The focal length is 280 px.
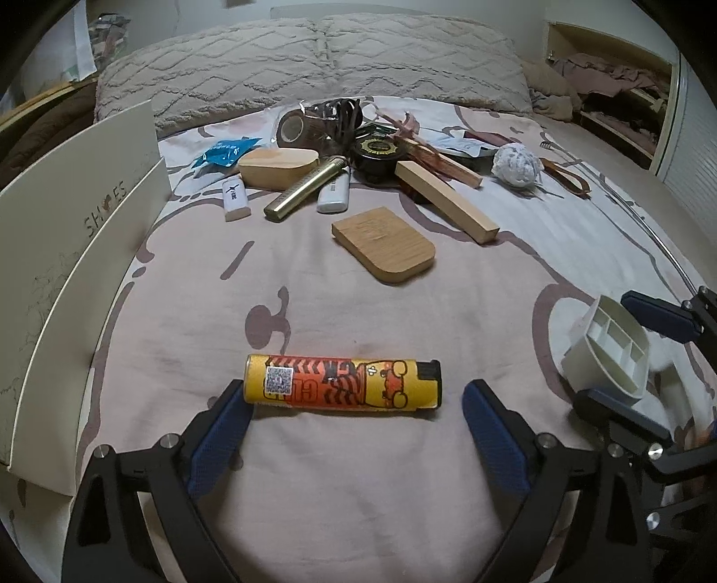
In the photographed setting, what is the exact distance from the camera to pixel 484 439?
0.275ft

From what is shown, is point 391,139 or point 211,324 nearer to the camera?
point 211,324

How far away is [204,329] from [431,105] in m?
0.476

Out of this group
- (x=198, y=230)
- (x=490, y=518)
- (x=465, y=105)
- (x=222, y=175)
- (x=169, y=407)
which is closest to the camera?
(x=490, y=518)

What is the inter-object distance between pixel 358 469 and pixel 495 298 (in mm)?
109

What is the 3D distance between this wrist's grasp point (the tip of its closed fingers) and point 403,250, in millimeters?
74

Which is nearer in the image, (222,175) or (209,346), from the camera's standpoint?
(209,346)

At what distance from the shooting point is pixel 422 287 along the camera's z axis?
0.141 meters

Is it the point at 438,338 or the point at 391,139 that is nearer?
the point at 438,338

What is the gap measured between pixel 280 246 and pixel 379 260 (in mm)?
64

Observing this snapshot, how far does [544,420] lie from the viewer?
0.092 m

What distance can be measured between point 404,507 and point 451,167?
0.834ft

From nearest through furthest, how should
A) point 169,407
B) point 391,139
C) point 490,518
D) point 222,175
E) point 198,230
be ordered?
point 490,518 < point 169,407 < point 198,230 < point 391,139 < point 222,175

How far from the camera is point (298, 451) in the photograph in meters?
0.090

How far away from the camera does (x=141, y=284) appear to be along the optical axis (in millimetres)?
144

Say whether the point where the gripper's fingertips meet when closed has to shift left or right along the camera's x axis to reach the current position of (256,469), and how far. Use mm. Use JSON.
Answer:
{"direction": "left", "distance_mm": 36}

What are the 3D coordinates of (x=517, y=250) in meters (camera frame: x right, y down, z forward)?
(0.110, -0.039, 0.161)

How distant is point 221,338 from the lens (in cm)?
12.0

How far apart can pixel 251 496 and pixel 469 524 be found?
0.079m

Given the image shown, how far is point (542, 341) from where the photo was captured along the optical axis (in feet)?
0.387

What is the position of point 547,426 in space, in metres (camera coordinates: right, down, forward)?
(0.083, 0.051, 0.090)

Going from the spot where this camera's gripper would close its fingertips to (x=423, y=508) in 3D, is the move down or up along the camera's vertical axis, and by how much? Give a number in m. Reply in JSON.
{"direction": "down", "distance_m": 0.035}

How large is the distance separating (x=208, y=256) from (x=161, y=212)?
129 mm

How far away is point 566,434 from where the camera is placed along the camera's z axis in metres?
0.086

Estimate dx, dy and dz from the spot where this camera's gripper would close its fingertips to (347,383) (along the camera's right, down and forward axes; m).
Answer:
(-0.003, -0.007, -0.032)

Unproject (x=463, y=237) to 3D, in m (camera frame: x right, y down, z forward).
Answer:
(0.071, -0.047, 0.169)

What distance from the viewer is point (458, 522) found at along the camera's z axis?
0.231 ft
